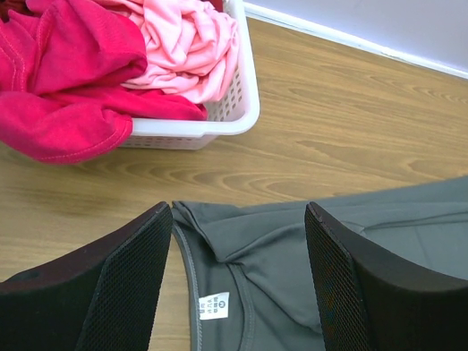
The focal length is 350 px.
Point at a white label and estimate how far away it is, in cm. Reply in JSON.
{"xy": [214, 306], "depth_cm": 35.3}
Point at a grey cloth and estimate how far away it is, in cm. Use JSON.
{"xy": [245, 252], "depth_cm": 37.9}
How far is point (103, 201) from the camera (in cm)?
37.1
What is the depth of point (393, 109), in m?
0.593
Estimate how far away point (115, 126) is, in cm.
27.8
